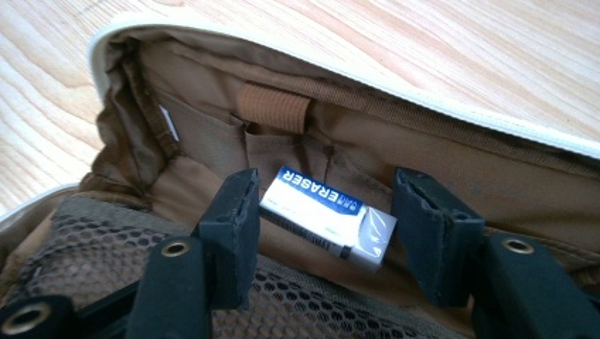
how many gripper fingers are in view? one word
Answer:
Two
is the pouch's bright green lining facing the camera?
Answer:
The lining facing the camera is brown, not bright green.
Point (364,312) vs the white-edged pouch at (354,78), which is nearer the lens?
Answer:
white-edged pouch at (354,78)
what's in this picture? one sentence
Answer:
Two black gripper fingers are on either side of a blue and white wrapped eraser over an open, brown-lined pouch on a light wood-grain surface.
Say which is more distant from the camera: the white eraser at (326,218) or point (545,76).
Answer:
point (545,76)
